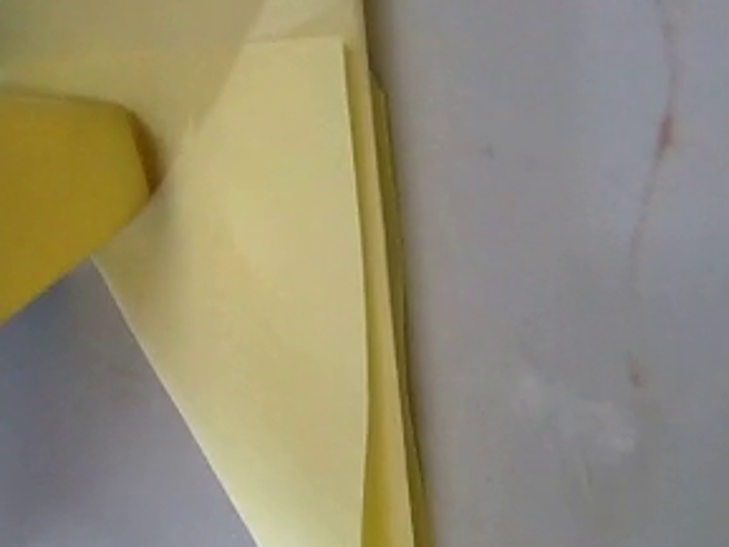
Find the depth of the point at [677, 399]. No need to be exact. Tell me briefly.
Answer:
That's 0.10m.
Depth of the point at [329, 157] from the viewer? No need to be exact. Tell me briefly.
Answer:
Roughly 0.12m from the viewpoint.
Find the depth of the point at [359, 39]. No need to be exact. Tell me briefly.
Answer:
The depth is 0.11m.
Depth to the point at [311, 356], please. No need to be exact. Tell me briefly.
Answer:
0.13m.
